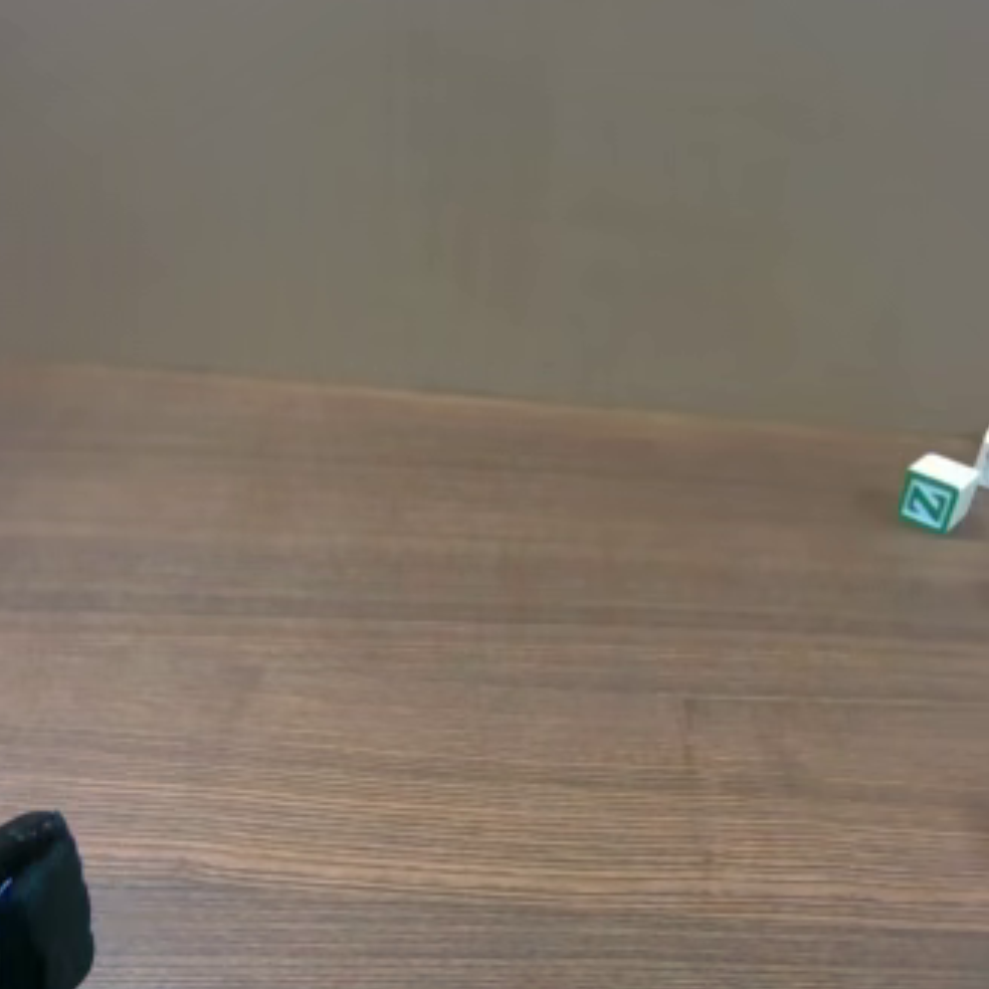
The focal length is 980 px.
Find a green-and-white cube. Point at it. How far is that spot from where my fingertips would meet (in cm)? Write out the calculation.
Where the fingertips would meet: at (555, 864), depth ≈ 9.5 cm
Green-and-white cube: at (939, 483), depth ≈ 51.2 cm
Forward = object depth - fingertip depth = 51.2 - 9.5 = 41.7 cm
Right of the fingertips ≈ 19.6 cm
Down from the fingertips ≈ -5.2 cm
Total distance = √(forward² + right² + down²) = √(41.7² + 19.6² + (-5.2)²) = 46.4 cm
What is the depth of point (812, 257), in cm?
58.1
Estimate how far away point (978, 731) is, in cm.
38.2
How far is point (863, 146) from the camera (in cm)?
55.0
